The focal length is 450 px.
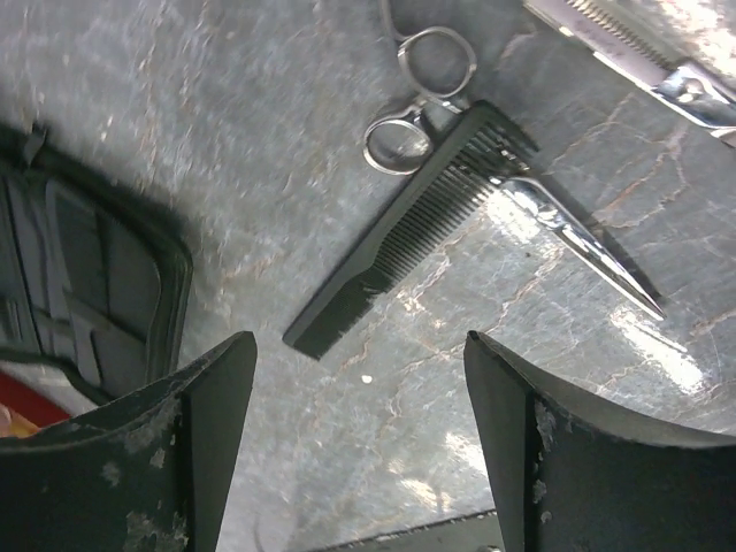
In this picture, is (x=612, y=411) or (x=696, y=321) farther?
(x=696, y=321)

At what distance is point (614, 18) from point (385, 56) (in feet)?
0.238

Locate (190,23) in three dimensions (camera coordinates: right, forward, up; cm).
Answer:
(-6.8, 17.3, 9.8)

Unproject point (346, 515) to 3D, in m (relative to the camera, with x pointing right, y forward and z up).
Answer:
(-0.017, 0.413, -0.220)

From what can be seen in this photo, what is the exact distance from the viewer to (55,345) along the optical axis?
35.2 cm

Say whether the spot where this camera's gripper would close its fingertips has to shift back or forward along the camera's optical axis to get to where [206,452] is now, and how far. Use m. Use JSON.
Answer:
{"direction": "back", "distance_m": 0.047}

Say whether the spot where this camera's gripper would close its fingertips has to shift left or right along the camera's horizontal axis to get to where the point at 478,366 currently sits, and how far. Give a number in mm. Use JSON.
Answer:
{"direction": "right", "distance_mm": 35}

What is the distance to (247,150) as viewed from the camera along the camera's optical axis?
201 millimetres

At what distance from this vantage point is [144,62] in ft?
0.618

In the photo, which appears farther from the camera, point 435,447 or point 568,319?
point 435,447

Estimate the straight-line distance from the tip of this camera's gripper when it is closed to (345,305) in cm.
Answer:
9.1

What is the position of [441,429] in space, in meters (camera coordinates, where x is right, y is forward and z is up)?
(0.048, 0.289, -0.098)

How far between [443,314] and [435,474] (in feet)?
0.518

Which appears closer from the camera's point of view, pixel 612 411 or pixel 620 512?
pixel 620 512

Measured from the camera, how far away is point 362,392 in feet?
0.946

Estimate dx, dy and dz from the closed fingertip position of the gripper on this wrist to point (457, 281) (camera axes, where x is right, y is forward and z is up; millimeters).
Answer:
(45, 63, 19)

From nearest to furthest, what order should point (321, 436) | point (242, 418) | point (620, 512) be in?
point (620, 512) → point (242, 418) → point (321, 436)

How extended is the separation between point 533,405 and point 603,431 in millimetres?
22

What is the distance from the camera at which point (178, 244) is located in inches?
8.84

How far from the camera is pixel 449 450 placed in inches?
11.83

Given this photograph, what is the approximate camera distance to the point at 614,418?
0.077 meters

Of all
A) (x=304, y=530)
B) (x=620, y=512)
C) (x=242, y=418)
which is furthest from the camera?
(x=304, y=530)

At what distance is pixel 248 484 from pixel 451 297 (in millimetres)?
326

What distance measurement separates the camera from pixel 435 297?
0.730 ft

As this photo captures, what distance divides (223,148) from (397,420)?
19.8 centimetres

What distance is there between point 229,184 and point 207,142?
22mm

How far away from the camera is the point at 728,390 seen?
0.679 ft
